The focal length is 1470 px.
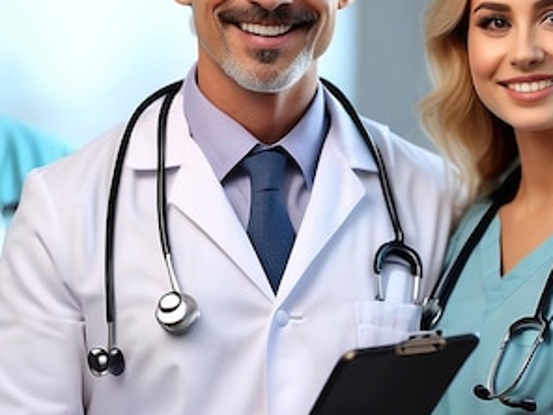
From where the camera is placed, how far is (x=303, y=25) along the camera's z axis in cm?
175

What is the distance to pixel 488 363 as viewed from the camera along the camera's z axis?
1718 mm

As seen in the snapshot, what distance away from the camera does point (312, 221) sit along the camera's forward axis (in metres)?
1.76

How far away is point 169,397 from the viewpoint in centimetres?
171

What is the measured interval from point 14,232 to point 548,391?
0.67m

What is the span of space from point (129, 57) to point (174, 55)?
0.58ft

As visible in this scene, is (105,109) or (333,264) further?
(105,109)

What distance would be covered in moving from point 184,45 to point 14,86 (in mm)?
685

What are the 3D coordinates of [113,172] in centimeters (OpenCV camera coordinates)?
(-20, -4, 180)

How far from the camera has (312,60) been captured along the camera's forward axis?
1.79m

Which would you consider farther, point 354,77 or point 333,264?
point 354,77

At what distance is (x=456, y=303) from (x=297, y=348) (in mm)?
217

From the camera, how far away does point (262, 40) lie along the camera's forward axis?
1.74m

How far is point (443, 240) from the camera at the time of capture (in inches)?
73.8

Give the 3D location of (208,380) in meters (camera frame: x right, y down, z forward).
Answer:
(-0.08, 0.20, 1.71)

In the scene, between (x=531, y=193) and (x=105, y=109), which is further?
(x=105, y=109)

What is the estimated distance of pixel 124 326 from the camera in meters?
1.72

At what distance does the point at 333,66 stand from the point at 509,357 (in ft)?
14.0

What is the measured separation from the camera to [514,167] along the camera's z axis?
6.25 feet

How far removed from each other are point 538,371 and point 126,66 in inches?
171

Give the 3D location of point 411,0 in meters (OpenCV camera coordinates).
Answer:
(0.54, -0.82, 5.78)
